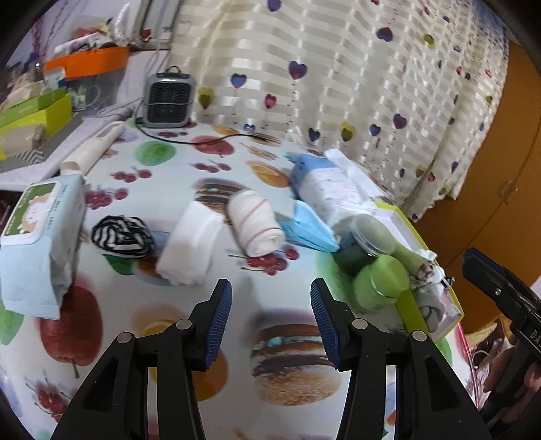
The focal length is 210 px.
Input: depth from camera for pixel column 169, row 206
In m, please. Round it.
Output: 0.24
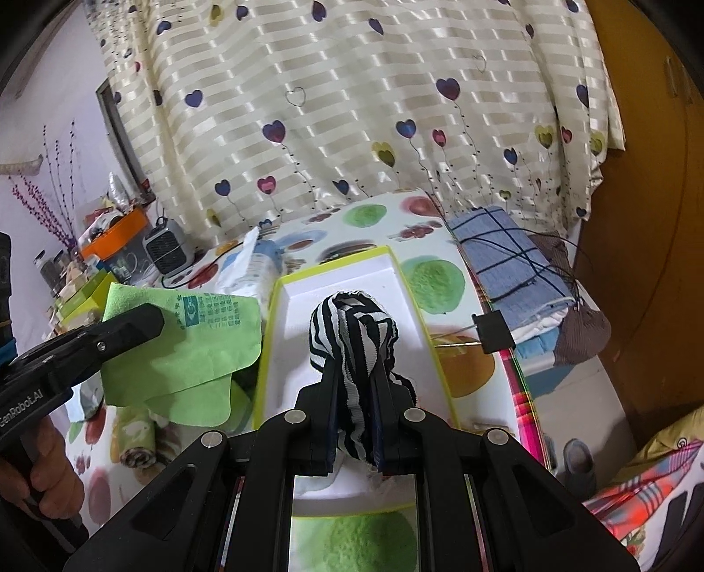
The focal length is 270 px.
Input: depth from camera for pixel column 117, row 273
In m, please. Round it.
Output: 0.67
